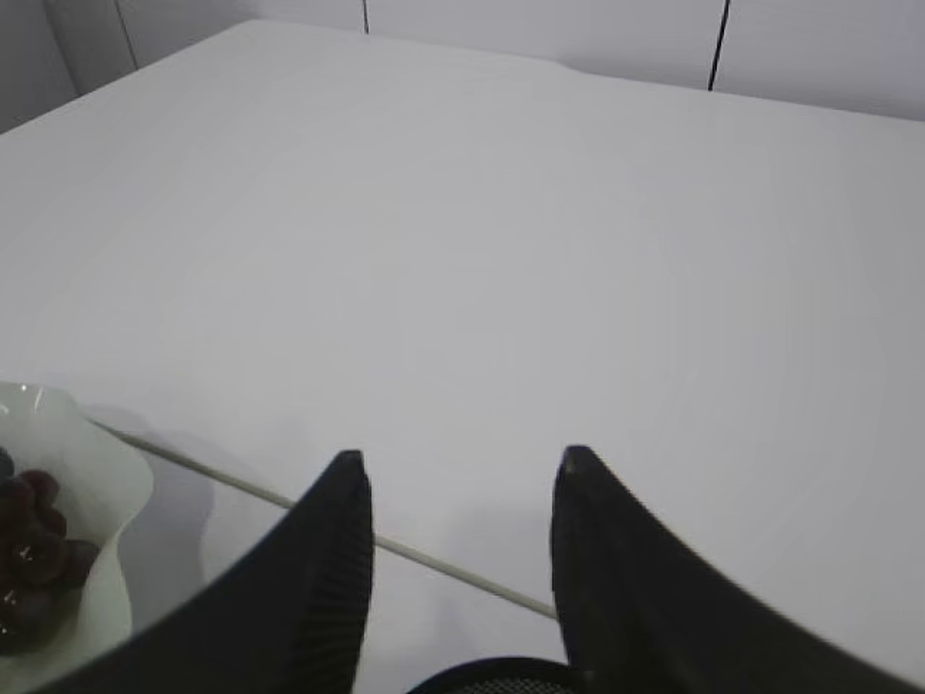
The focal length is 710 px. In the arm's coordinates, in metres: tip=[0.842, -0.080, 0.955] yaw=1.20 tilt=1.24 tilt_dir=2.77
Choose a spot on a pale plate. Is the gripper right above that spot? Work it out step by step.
Pale plate: at (109, 506)
Spot straight below the gripper: (456, 657)
Error right in the image ≈ -0.138 m
Error up in the image ≈ 0.091 m
Image right, in the arm's axes = (cos(yaw), sin(yaw)) = (cos(1.20), sin(1.20)) = (0.362, 0.932)
Image up, in the arm's axes = (-sin(yaw), cos(yaw)) = (-0.932, 0.362)
Move = error right * image right + error up * image up = -0.138 * (0.362, 0.932) + 0.091 * (-0.932, 0.362) = (-0.135, -0.096) m
Goal = tip + move = (0.842, -0.080) + (-0.135, -0.096) = (0.707, -0.176) m
Length of the move = sqrt((-0.135)^2 + (-0.096)^2) = 0.166 m
Lined up (within 0.02 m)? 0.166 >= 0.02, so no
